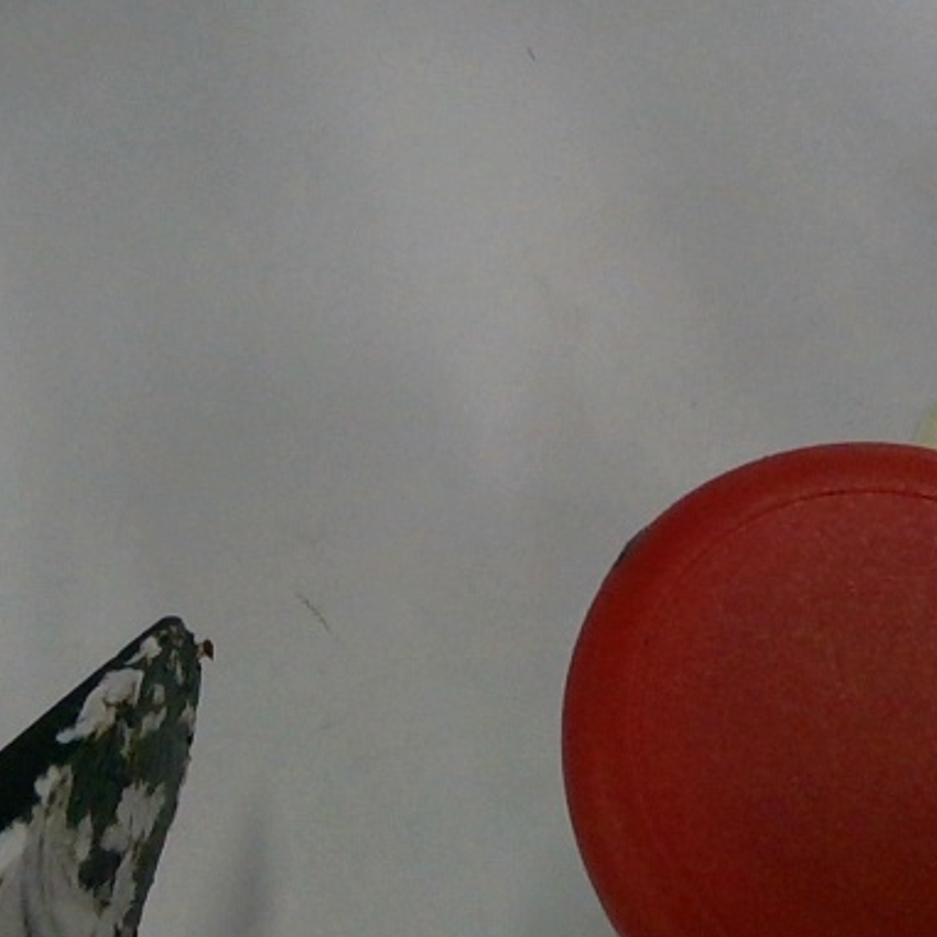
* **side offset the red cap located at column 908, row 724 (cm):** 1.7 right
* **the red cap located at column 908, row 724 camera range (cm):** 6.4
